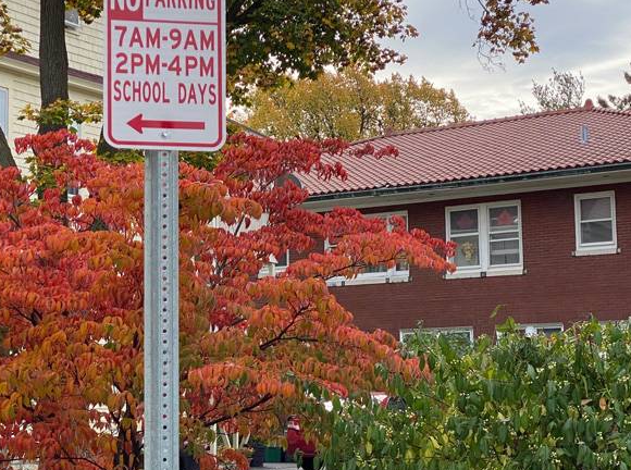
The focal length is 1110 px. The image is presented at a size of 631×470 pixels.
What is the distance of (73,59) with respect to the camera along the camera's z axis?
2878 centimetres

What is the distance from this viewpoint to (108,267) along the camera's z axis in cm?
553

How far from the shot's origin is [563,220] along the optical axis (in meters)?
29.0

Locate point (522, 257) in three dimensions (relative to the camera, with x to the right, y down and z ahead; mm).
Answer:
(5444, 586, 29383)

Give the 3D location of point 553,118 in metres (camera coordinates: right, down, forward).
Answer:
(7.27, -3.58, 34.23)

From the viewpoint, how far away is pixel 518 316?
2904 centimetres

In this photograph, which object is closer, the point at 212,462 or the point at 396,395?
the point at 396,395

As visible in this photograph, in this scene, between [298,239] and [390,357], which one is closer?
[390,357]

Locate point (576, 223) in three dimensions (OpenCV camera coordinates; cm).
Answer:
(669, -29, 2877)

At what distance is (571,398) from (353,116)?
59471 millimetres

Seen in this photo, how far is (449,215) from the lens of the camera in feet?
101

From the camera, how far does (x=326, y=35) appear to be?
1542cm

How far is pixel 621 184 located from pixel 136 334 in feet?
80.1

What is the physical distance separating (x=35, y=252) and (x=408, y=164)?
27.4 metres

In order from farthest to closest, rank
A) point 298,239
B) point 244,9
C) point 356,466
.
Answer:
point 244,9 > point 298,239 > point 356,466

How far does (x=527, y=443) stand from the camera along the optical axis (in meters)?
4.40

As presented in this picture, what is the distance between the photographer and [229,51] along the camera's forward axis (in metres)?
15.1

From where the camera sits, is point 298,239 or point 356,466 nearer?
point 356,466

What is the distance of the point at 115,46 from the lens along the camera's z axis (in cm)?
308

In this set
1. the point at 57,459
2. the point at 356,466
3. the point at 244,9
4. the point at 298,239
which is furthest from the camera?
the point at 244,9

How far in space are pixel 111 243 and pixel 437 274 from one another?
25685 mm

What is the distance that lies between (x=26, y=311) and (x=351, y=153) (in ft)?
12.1

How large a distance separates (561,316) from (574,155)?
425 centimetres
